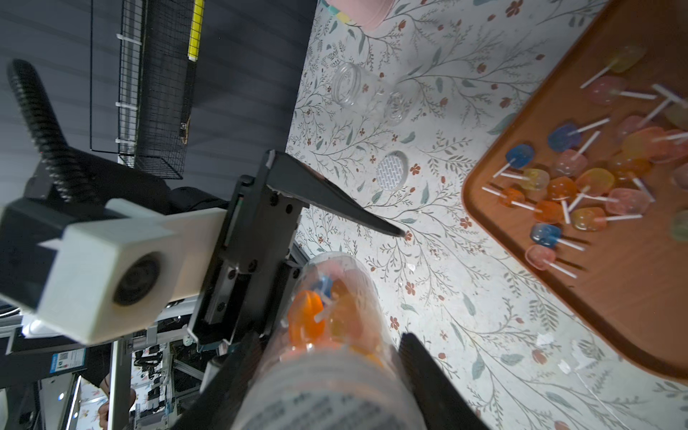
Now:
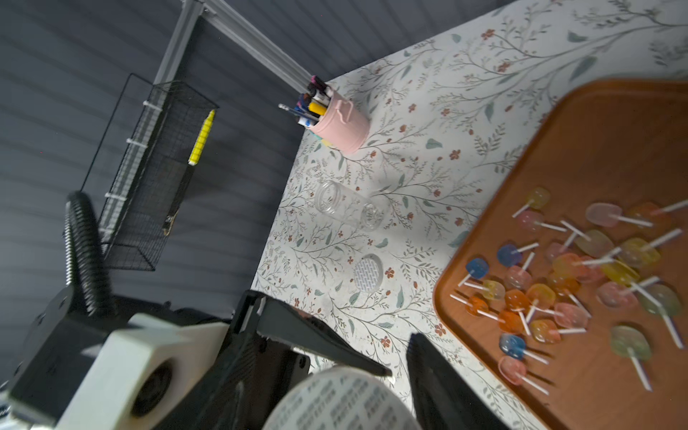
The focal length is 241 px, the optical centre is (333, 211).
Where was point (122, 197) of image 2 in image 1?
[132, 106]
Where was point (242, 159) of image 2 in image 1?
[247, 51]
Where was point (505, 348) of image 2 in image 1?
[537, 238]
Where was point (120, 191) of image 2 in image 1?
[129, 99]
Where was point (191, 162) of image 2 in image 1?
[191, 58]
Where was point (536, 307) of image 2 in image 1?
[584, 195]
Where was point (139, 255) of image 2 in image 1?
[165, 165]
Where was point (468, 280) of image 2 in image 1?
[505, 170]
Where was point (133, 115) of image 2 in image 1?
[115, 2]
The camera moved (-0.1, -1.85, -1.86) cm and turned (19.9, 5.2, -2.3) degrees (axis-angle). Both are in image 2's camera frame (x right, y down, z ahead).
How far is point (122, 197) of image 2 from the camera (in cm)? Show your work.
Match in image 1: (132, 106)
Lens distortion: small, but non-square pixels can throw off triangulation
Depth by eye ≈ 55.6 cm
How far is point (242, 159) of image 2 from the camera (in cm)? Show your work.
Match in image 1: (247, 51)
Lens distortion: small, but non-square pixels can throw off triangulation
Depth by eye ≈ 72.6 cm
